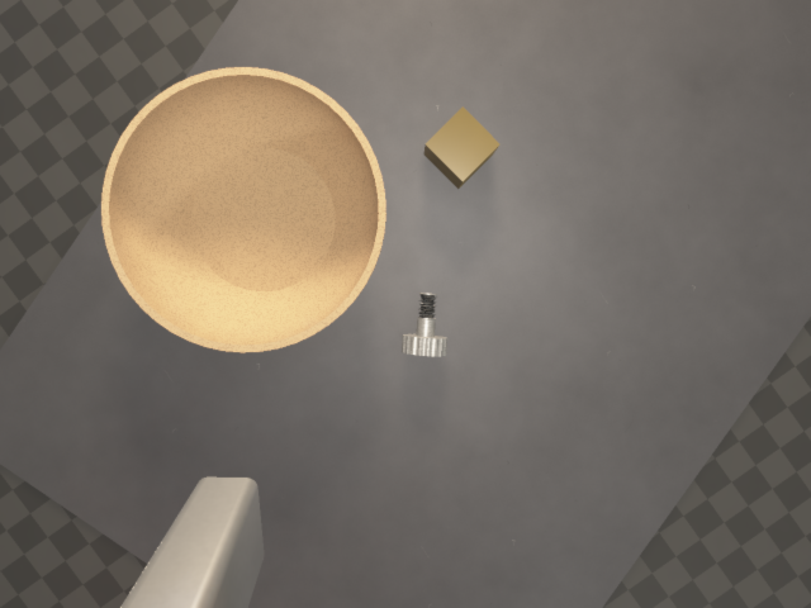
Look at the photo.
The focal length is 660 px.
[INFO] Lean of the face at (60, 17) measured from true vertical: 90 deg
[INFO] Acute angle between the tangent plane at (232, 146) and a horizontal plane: 35 deg
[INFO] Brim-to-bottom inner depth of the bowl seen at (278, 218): 52 millimeters
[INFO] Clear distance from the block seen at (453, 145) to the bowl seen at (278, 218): 35 millimeters
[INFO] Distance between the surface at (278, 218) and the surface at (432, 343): 127 millimeters
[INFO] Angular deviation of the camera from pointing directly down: 2 deg
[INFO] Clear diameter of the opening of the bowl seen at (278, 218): 151 millimeters
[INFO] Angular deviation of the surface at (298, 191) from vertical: 90 deg
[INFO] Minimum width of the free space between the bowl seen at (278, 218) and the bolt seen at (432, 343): 39 millimeters
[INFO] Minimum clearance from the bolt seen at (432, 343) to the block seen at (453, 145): 70 millimeters
